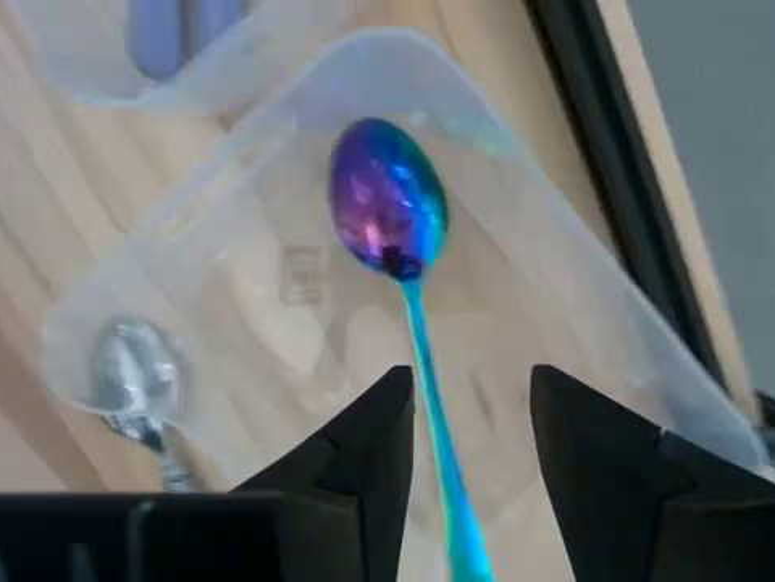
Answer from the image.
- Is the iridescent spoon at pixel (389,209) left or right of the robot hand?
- left
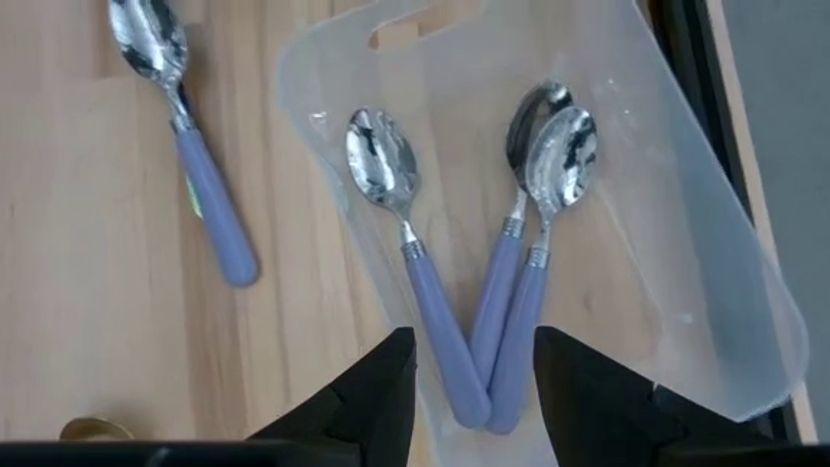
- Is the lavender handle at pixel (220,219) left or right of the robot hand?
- left
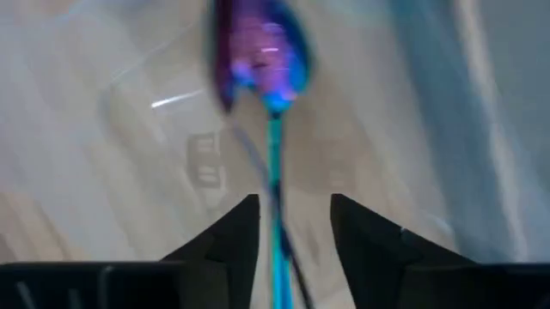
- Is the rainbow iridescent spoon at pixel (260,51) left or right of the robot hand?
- left
